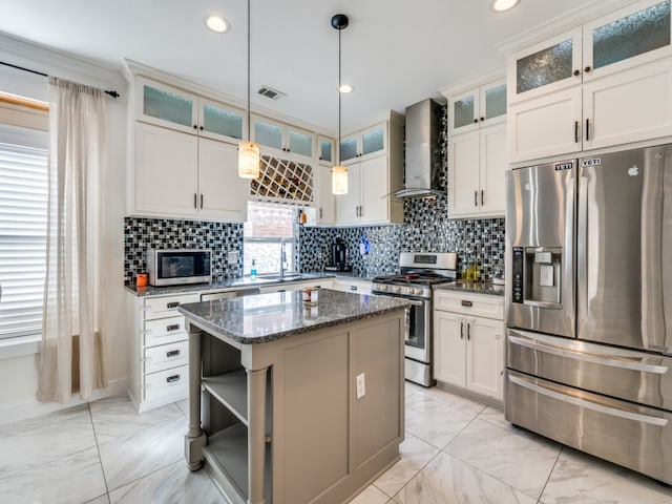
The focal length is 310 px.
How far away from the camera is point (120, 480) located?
1733 millimetres

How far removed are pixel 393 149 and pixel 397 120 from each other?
358 millimetres

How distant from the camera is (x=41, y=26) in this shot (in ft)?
6.95

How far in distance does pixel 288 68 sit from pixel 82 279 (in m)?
2.43

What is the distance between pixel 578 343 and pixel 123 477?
2793 mm

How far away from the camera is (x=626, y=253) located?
5.66 feet

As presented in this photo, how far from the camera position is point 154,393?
2.50 m

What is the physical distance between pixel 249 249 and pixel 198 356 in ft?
6.86

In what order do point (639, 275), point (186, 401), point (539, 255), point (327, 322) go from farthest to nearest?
point (186, 401) > point (539, 255) > point (639, 275) > point (327, 322)

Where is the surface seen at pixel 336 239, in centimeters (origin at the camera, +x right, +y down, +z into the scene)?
(1, -18, 450)

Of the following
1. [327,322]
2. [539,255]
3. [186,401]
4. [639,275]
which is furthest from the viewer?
[186,401]

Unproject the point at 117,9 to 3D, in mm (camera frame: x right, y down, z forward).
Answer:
(-1382, -1528, 1952)

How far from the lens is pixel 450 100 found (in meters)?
3.01

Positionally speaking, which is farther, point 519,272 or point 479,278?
point 479,278

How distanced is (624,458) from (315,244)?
3.51m

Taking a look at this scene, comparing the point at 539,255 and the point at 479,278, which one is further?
the point at 479,278

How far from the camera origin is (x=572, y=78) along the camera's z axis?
203 centimetres

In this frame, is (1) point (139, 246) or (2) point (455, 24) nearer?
(2) point (455, 24)

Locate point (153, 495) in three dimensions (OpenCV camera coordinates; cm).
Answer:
(-96, 128, 163)

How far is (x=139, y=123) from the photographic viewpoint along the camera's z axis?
2.61 metres

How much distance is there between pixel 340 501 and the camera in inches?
61.2

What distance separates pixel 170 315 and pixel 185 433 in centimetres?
89

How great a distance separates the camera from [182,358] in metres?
2.64
